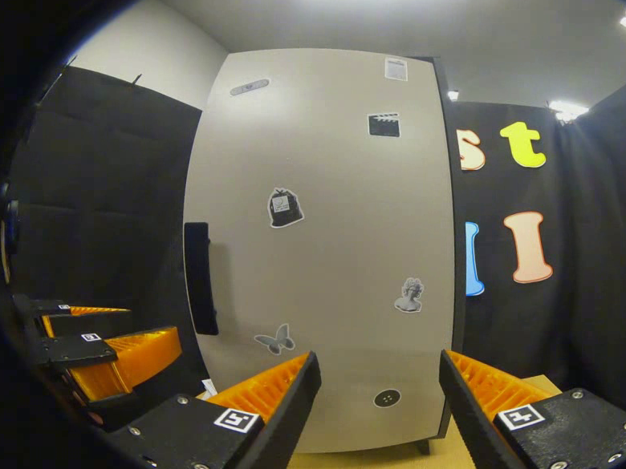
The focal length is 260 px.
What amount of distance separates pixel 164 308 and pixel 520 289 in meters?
1.364

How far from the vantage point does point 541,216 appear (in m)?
0.654

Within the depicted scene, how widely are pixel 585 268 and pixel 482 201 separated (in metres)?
0.504

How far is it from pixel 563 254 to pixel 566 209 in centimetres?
21.3

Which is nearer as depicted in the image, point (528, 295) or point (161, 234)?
point (528, 295)

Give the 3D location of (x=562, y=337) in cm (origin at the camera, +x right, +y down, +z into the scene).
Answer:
(85.8, 43.6, 50.6)

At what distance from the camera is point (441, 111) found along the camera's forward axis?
1.053 feet

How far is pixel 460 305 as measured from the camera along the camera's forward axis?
0.307 m

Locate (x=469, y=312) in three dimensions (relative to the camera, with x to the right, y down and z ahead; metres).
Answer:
(0.492, 0.291, 0.676)

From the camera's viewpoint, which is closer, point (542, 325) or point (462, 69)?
point (542, 325)

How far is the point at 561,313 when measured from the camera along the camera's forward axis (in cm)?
53.3

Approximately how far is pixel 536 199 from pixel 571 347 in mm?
681

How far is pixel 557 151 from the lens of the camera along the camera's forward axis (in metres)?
0.668

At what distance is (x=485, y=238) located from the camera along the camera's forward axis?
0.728 m

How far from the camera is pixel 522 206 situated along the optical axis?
701 mm

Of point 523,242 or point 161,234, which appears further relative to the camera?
point 161,234

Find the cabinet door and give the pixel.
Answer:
(320, 267)

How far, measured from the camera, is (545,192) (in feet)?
2.188
